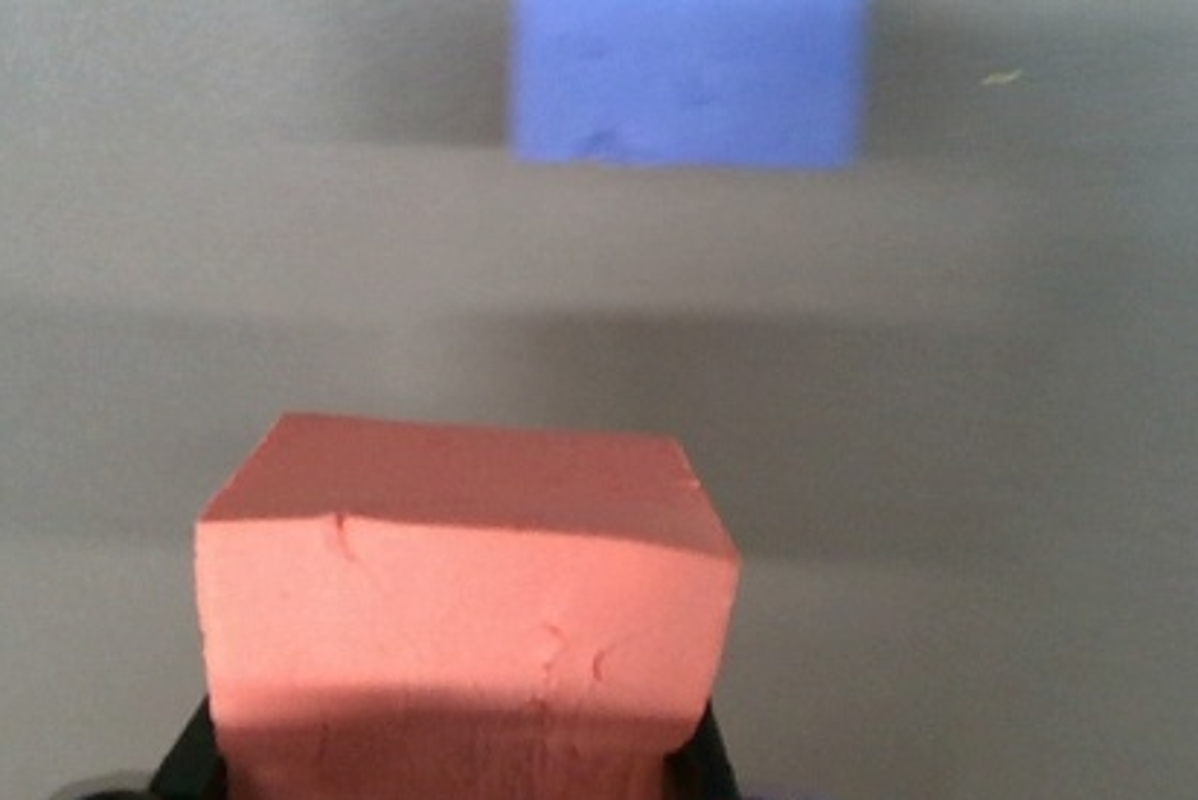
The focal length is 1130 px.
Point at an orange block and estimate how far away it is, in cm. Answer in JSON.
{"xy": [460, 624], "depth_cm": 12.4}
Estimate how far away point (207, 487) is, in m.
0.29
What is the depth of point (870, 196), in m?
0.26
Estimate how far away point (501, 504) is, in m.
0.13
